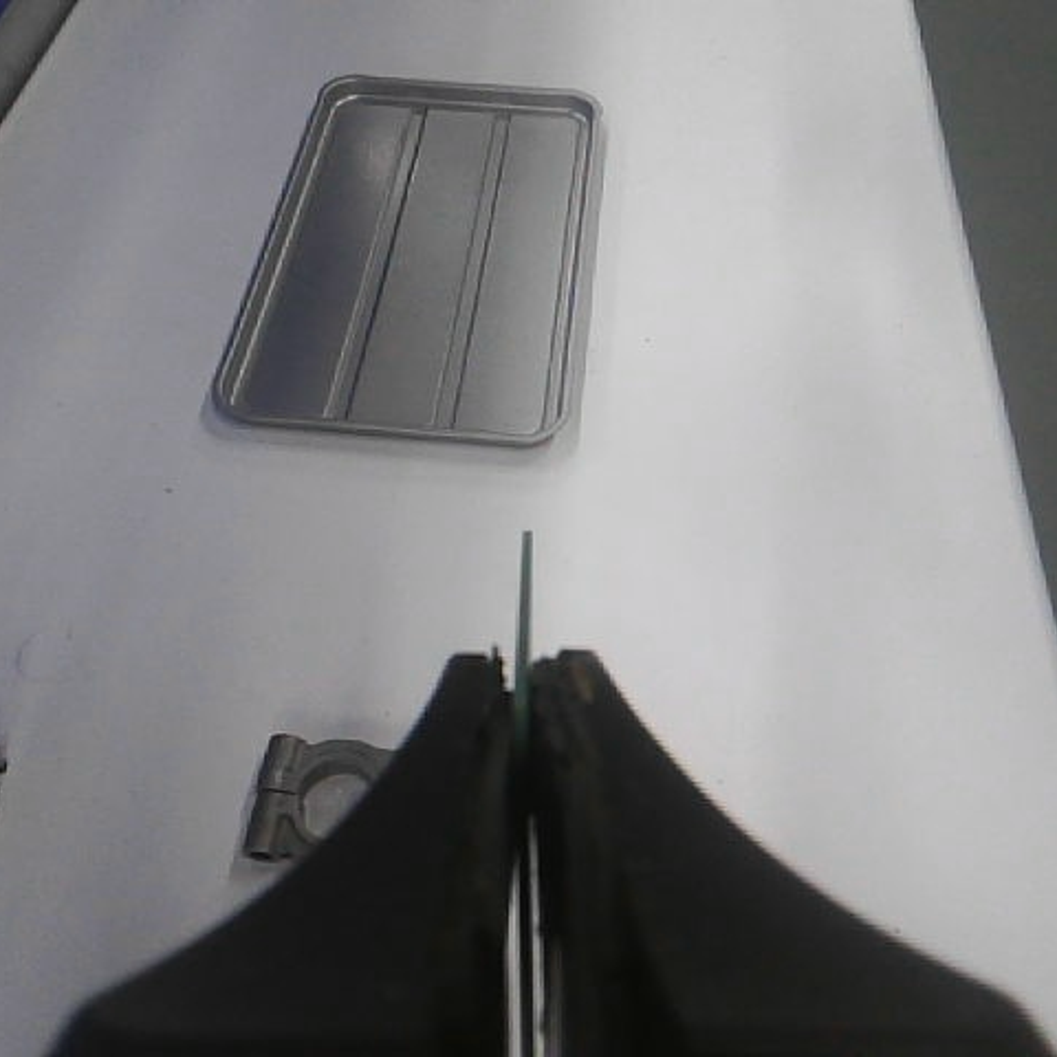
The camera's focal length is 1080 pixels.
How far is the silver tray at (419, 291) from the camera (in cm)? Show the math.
Physical size: about 14.8 cm
Edges: (264, 247), (587, 271)
Size in pixels = sqrt((587 - 264)^2 + (271 - 247)^2) = 324 px
Distance from the camera = focal length * physical size / size in pixels = 1080 * 14.8 / 324 = 49.3 cm
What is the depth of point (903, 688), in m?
0.373
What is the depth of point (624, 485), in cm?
42.5
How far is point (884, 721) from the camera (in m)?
0.366
